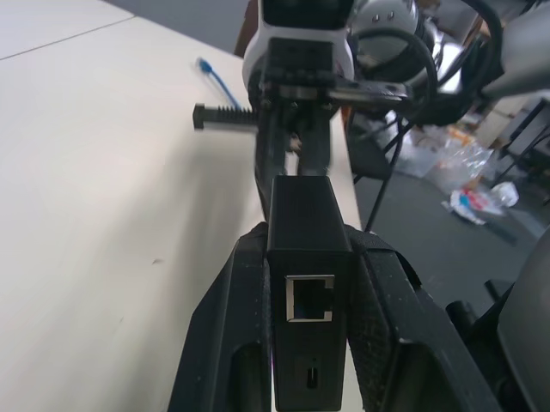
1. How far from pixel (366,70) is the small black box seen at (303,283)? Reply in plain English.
245 mm or so.
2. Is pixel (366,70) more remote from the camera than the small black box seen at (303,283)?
Yes.
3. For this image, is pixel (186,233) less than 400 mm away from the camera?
Yes.
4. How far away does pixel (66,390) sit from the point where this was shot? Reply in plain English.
About 138 mm.
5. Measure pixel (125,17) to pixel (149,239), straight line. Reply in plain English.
They're about 445 mm apart.
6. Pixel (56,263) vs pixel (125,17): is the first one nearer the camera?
Yes.
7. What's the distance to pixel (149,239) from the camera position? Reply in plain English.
Roughly 211 mm from the viewpoint.
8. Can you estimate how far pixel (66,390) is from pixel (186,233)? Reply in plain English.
Close to 109 mm.
